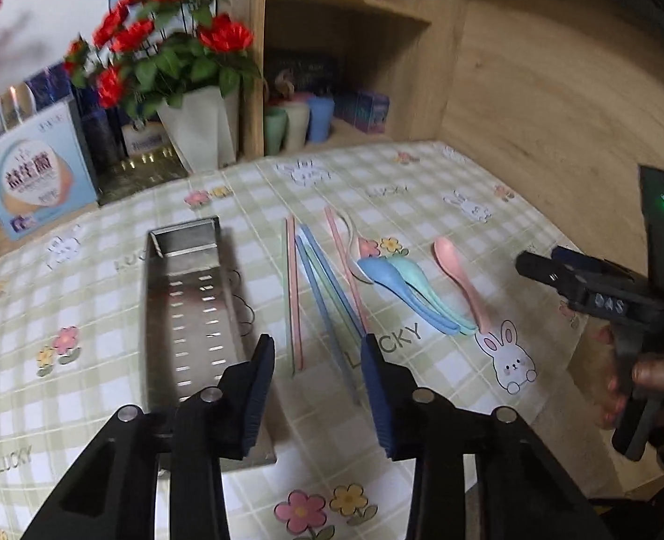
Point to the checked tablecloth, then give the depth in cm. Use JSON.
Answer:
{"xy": [84, 377], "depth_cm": 20.5}

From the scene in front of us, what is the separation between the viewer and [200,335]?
26.9 centimetres

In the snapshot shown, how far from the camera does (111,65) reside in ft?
0.837

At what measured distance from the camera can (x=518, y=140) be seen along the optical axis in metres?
0.542

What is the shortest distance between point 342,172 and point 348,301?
30.3 cm

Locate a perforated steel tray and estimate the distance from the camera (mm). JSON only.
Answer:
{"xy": [192, 302], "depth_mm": 293}

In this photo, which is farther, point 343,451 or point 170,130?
point 170,130

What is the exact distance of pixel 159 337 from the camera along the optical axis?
0.253m

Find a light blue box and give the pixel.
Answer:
(33, 176)

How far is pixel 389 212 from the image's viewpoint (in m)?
0.454

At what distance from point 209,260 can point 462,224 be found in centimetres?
40.4

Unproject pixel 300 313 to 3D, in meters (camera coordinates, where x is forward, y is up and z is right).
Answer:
(0.306, -0.046, -0.034)

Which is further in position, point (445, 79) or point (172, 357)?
point (445, 79)

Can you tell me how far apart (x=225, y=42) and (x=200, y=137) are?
0.659 feet

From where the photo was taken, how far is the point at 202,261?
336mm

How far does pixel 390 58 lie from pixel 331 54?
22.6 centimetres

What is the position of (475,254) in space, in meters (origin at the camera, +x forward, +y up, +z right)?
(0.409, 0.024, 0.224)

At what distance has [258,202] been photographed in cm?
43.3

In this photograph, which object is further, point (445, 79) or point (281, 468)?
point (445, 79)

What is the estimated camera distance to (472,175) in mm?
621
